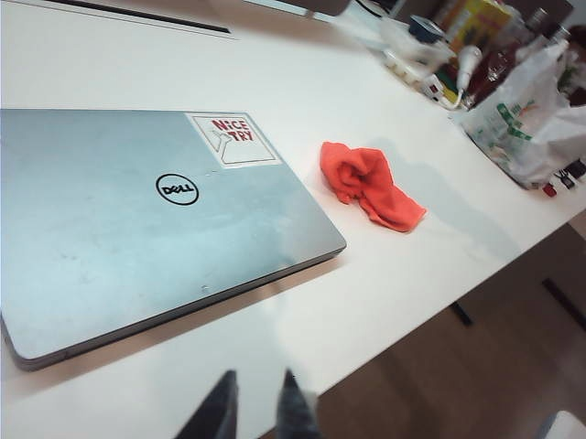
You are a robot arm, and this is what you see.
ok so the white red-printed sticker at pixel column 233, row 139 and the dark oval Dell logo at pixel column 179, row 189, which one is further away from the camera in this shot The white red-printed sticker.
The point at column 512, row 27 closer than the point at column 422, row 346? Yes.
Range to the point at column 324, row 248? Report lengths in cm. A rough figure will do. ~45 centimeters.
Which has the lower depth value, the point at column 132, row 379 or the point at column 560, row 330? The point at column 132, row 379.
